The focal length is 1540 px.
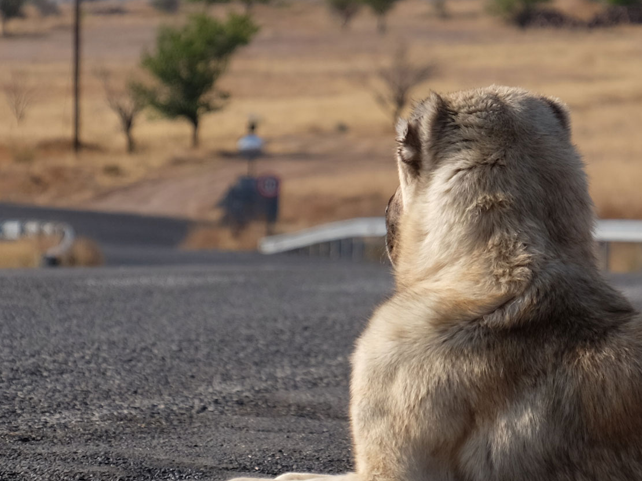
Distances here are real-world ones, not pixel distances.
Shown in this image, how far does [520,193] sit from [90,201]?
49.3 metres

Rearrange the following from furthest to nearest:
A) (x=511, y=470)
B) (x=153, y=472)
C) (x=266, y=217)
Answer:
1. (x=266, y=217)
2. (x=153, y=472)
3. (x=511, y=470)

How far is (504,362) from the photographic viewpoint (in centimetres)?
460

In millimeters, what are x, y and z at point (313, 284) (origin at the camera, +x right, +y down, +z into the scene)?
(-92, 523, 18402)

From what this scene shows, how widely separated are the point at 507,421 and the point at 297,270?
55.6 feet

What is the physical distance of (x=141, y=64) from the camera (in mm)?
67524

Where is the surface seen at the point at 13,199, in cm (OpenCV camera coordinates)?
(-1086, -146, 5434)

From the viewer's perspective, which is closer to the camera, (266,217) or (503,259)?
(503,259)

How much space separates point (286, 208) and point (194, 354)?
34.5 meters

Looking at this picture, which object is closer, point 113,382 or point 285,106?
point 113,382

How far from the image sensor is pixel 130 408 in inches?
337

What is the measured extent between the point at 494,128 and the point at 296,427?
375 centimetres

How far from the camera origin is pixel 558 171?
490 centimetres

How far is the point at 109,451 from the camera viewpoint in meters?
7.12

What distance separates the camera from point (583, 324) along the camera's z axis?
4718 mm

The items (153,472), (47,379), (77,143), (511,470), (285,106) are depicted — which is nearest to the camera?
(511,470)

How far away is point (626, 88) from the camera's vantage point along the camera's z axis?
252ft

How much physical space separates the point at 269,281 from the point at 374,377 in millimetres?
14064

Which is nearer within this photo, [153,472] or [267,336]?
[153,472]

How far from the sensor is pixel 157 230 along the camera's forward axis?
42.6 m

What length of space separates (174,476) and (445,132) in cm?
223

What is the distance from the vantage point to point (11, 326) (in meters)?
12.0

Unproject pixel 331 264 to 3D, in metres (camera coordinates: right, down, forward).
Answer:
(0.17, 0.37, 23.82)
